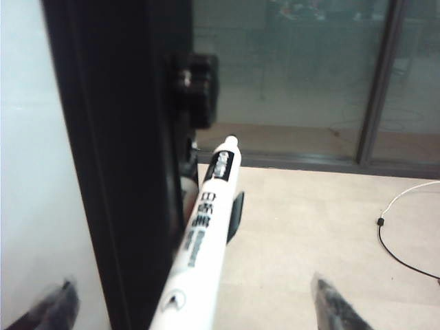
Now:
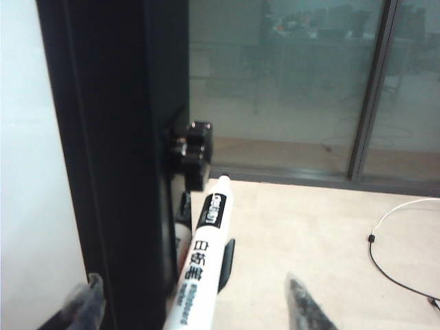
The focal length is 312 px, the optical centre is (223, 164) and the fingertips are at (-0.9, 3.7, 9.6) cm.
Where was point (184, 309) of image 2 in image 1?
[192, 253]
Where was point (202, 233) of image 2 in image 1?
[209, 185]
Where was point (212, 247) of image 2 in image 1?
[220, 199]
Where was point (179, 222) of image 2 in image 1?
[184, 176]
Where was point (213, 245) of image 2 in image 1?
[221, 196]
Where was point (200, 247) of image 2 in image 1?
[207, 198]
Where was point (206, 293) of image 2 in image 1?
[215, 240]
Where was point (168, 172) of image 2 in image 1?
[171, 112]
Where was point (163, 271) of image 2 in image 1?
[169, 221]
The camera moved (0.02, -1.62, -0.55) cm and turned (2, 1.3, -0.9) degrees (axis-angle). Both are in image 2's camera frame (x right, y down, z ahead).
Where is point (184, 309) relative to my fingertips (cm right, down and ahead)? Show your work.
Same point in image 1: (192, 253)
Lens distortion: small
With the camera's turn undone = (192, 253) rotated by (-2, -1.3, 0.9) degrees = (183, 265)
Parallax in y = 265 - 309 = -44 px
Pixels from centre = 265 - 164 = 101 px
Depth = (focal length * move down - pixels from centre * move ahead) / parallax = (312 * (-1.62) - 101 * (-0.55)) / (-44) = (-505.44 - (-55.55)) / (-44) = -449.89 / (-44) = 10.2 cm
Right of the camera = (x - centre x) * depth / focal length = (184 - 223) * 10.2 / 312 = -1.3 cm
Down from the camera = (y - centre y) * depth / focal length = (309 - 164) * 10.2 / 312 = 4.7 cm
From the fingertips = (right, down, depth) - fingertips = (-1.3, 4.7, 10.2) - (-0.9, 3.7, 9.6) = (-0.4, 1.0, 0.6) cm
Between the fingers? maybe
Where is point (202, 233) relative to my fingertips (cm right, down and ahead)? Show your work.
Same point in image 1: (209, 185)
Lens distortion: small
With the camera's turn undone = (209, 185) rotated by (-2, -1.3, 0.9) degrees = (201, 196)
Parallax in y = 196 - 233 = -37 px
Pixels from centre = 196 - 164 = 32 px
Depth = (focal length * move down - pixels from centre * move ahead) / parallax = (312 * (-1.62) - 32 * (-0.55)) / (-37) = (-505.44 - (-17.6)) / (-37) = -487.84 / (-37) = 13.2 cm
Right of the camera = (x - centre x) * depth / focal length = (202 - 223) * 13.2 / 312 = -0.9 cm
Down from the camera = (y - centre y) * depth / focal length = (233 - 164) * 13.2 / 312 = 2.9 cm
From the fingertips = (right, down, depth) - fingertips = (-0.9, 2.9, 13.2) - (-0.9, 3.7, 9.6) = (0.0, -0.8, 3.6) cm
Between the fingers? no
